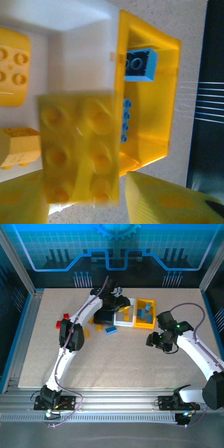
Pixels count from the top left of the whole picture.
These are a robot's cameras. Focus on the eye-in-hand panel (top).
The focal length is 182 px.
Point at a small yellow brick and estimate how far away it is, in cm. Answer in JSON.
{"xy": [17, 146], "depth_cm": 13.8}
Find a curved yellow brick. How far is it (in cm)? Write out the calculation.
Position in the image: (6, 70)
Edge pixels: (2, 105), (7, 29)
Size in pixels = √((7 − 2)² + (105 − 29)²) = 76 px
Physical size ≈ 5.8 cm
Depth = focal length × physical size ÷ size in pixels = 182 × 5.8 ÷ 76 = 13.9 cm
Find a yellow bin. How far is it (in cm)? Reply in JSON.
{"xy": [172, 93], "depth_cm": 21.5}
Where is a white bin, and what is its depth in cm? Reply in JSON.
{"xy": [76, 51], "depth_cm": 15.0}
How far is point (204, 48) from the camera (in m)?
0.515
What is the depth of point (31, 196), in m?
0.064
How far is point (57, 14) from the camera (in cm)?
12.4
